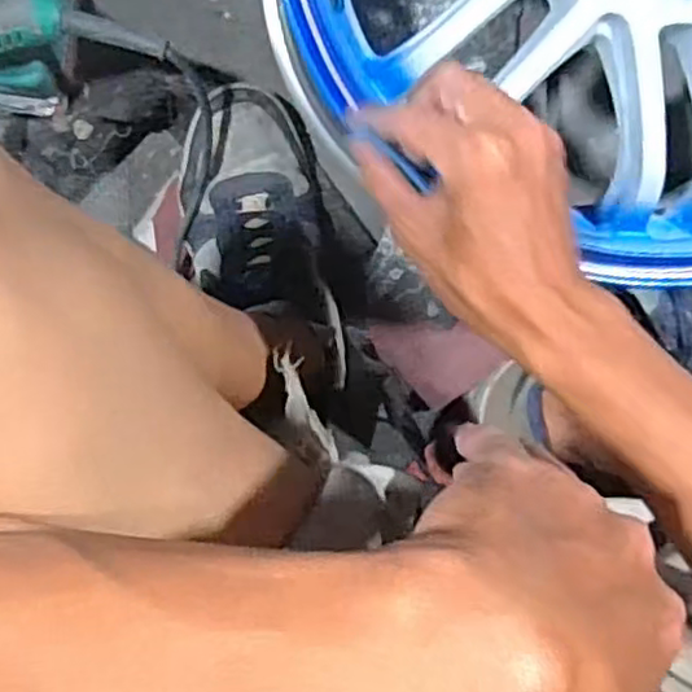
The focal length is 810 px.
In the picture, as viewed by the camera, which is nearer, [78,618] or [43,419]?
[78,618]

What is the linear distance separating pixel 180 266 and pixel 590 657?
472 mm

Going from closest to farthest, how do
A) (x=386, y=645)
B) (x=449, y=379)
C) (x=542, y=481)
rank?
1. (x=386, y=645)
2. (x=542, y=481)
3. (x=449, y=379)

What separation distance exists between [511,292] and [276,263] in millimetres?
221

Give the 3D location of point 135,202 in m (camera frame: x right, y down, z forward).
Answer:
(-0.168, -0.114, 0.621)

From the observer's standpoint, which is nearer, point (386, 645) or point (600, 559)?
point (386, 645)

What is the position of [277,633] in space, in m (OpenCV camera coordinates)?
(-0.016, 0.063, 0.185)

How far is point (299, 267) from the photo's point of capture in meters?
0.555

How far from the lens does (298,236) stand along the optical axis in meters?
0.565

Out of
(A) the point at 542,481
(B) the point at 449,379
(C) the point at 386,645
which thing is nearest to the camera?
(C) the point at 386,645

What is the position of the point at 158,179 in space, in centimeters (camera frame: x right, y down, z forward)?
(-15.0, -13.3, 62.4)

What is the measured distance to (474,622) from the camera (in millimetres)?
190

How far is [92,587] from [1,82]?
1.533 feet

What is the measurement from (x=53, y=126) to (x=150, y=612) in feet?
1.604

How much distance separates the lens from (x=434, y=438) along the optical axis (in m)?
0.680

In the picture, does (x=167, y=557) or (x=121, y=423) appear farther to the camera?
(x=121, y=423)

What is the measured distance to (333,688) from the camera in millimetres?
182

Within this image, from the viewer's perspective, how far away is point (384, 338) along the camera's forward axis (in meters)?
0.635

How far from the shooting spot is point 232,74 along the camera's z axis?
0.612 m

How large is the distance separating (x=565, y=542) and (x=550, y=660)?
0.040 metres

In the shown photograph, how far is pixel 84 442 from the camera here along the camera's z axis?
239mm

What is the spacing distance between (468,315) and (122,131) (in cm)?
33.2

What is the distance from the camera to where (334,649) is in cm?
18.3
